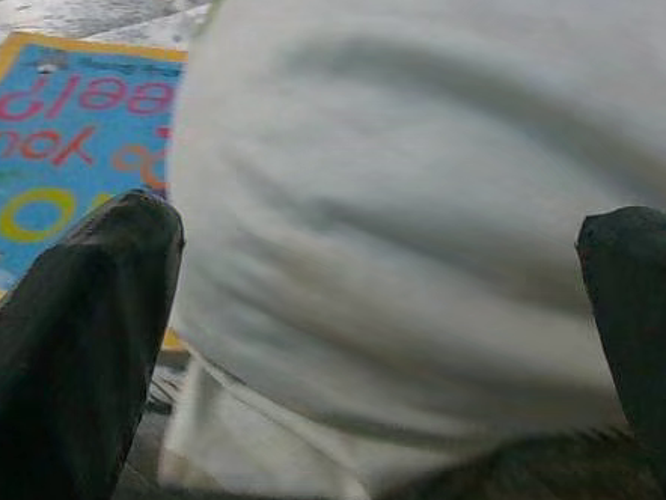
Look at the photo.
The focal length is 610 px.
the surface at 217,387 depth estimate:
7.7 inches
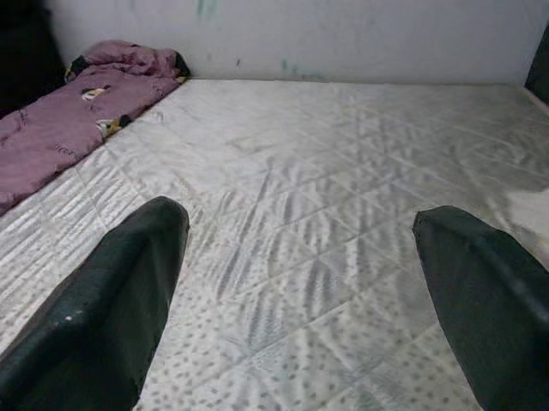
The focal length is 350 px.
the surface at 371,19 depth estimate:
46.8 inches
